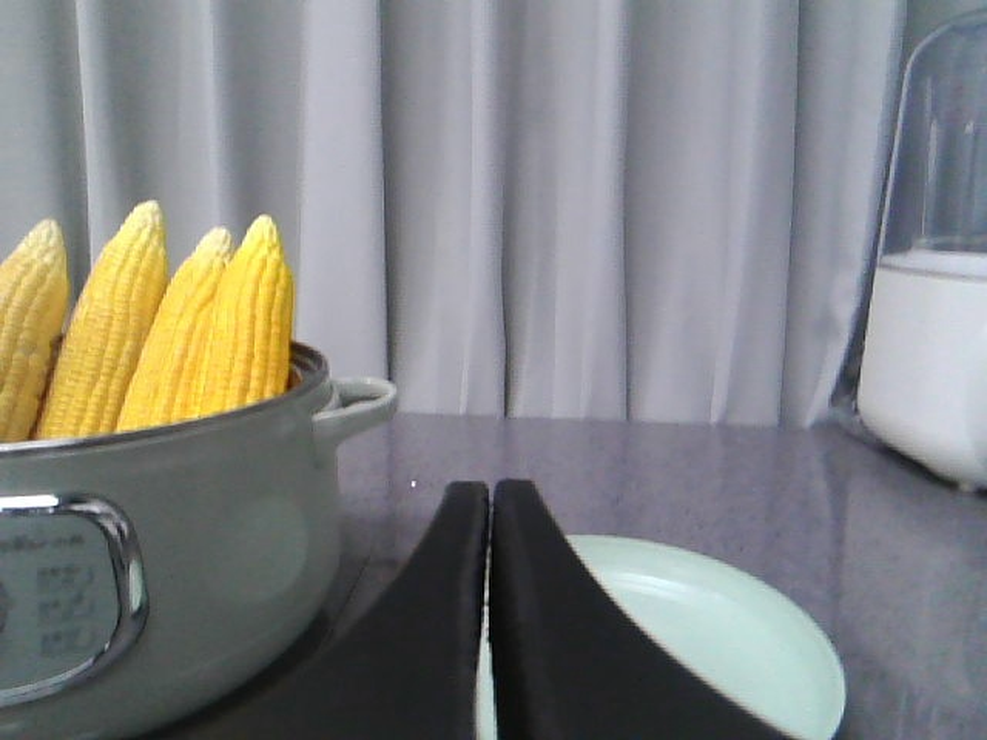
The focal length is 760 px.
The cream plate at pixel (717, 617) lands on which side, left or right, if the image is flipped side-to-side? left
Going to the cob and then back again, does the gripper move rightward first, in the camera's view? no
